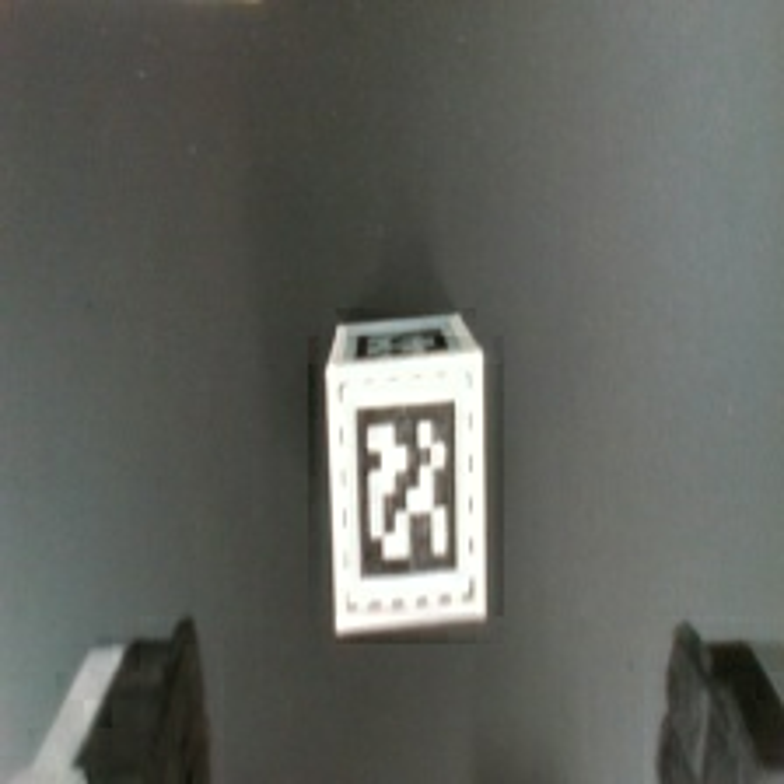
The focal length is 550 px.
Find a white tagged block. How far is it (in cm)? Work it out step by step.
Position in the image: (407, 397)
Edge pixels: (330, 477), (480, 473)
Size in the image = √((480 - 330)² + (477 - 473)²) = 150 px
True size ≈ 3.0 cm
Distance = focal length · true size / size in the image = 550 · 3.0 / 150 = 11.0 cm
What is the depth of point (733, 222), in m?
0.14
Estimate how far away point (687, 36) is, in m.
0.13
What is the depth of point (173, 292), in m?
0.13
